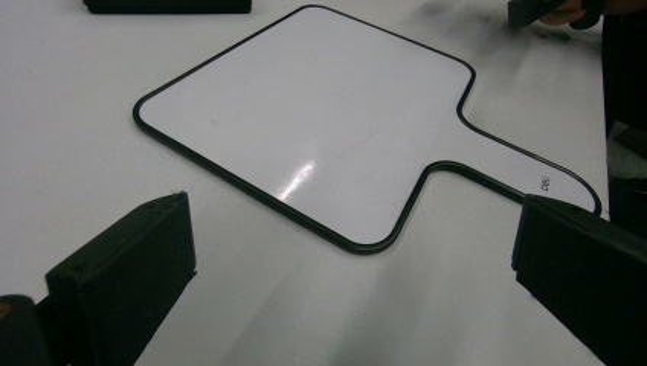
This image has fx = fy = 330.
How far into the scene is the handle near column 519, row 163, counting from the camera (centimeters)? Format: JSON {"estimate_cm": 20.1}
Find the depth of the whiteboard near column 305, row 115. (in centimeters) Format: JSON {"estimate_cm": 20.5}
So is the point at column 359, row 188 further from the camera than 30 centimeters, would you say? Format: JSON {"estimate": false}
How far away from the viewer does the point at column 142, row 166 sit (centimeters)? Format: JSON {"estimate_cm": 16.9}
